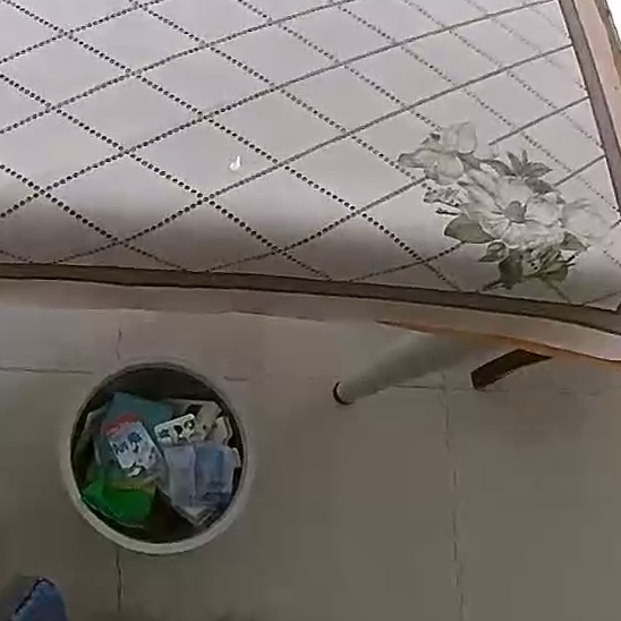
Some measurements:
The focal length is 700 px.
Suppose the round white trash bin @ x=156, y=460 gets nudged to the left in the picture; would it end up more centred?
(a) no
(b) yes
a
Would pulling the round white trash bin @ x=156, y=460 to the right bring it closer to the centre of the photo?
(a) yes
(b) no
a
